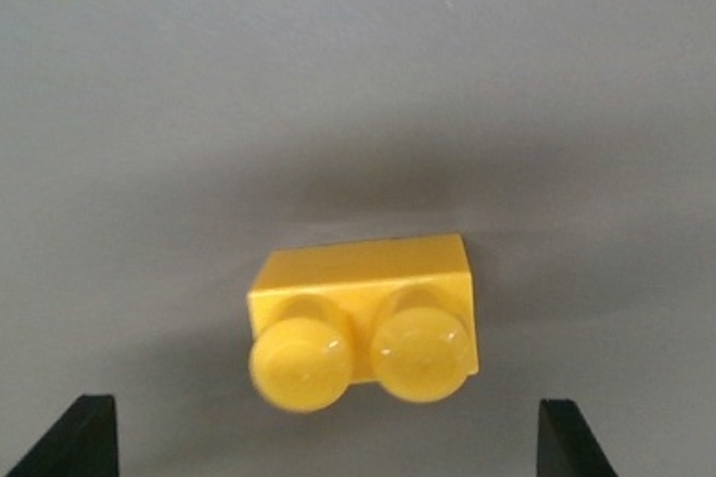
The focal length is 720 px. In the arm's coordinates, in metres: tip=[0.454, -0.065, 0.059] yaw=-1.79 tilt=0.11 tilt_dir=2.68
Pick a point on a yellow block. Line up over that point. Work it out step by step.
Yellow block: at (363, 312)
Going straight down, the gripper lands at: (338, 367)
Offset right in the picture: about 0.006 m
Offset up in the picture: about 0.010 m
Picture right, in the arm's axes = (cos(yaw), sin(yaw)) = (cos(-1.79), sin(-1.79)) = (-0.217, -0.976)
Picture up, in the arm's axes = (-sin(yaw), cos(yaw)) = (0.976, -0.217)
Move = offset right * picture right + offset up * picture up = 0.006 * (-0.217, -0.976) + 0.010 * (0.976, -0.217) = (0.008, -0.008) m
Target = tip + move = (0.454, -0.065) + (0.008, -0.008) = (0.462, -0.073) m
Distance to move = sqrt(0.008^2 + (-0.008)^2) = 0.011 m
Already lined up (within 0.02 m)? 0.011 < 0.02, so yes
